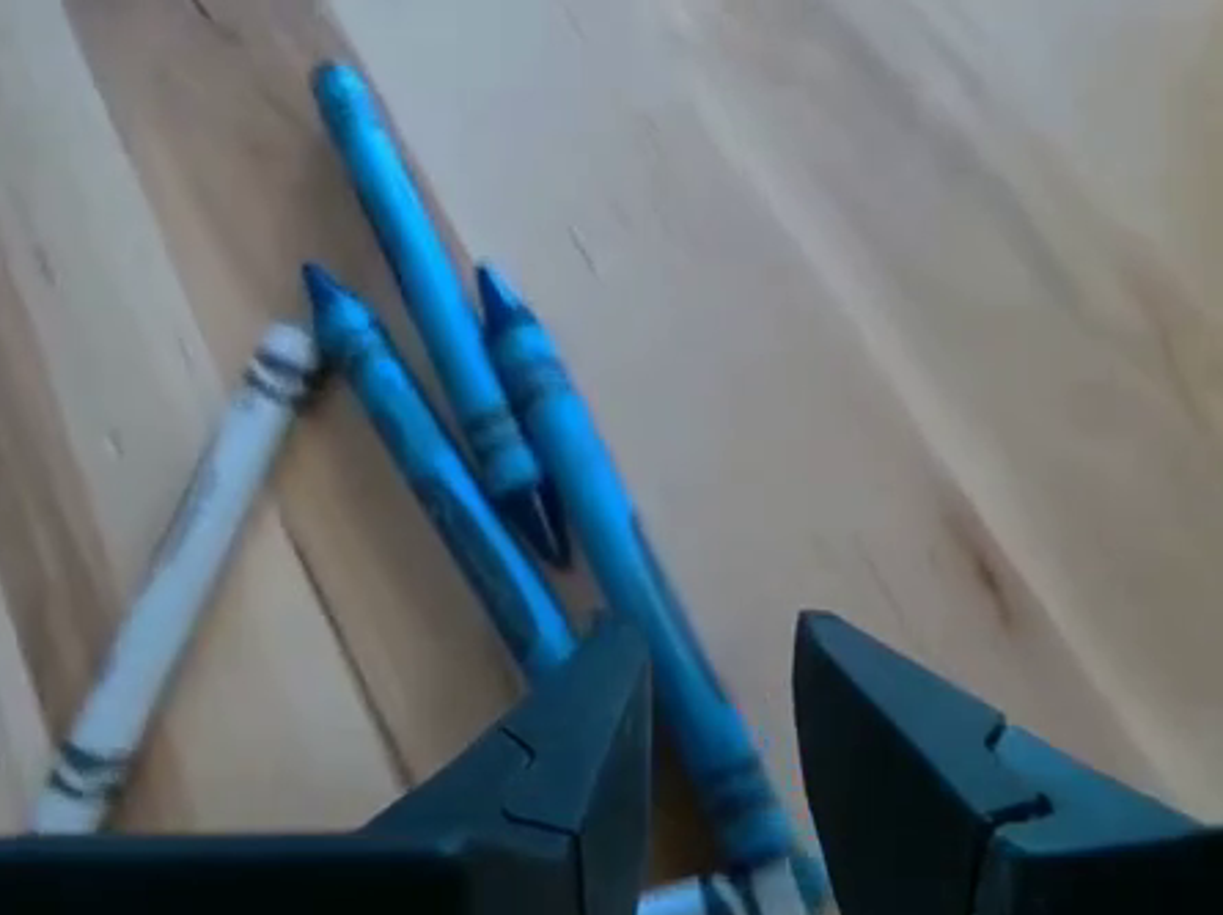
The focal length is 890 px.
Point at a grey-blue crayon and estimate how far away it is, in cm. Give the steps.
Pixel: (702, 718)
Edges: (489, 270), (769, 861)
Span in pixels = sqrt((769 - 489)^2 + (861 - 270)^2) = 654 px
Physical span ≈ 9.1 cm
Distance from the camera = focal length * physical span / span in pixels = 890 * 9.1 / 654 = 12.4 cm
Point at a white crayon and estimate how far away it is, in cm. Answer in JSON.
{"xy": [86, 781], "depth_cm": 11.9}
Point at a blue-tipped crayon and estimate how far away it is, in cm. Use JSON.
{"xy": [441, 306], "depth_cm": 13.2}
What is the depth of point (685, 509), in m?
0.127
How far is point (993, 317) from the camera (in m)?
0.129
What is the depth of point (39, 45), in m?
0.162
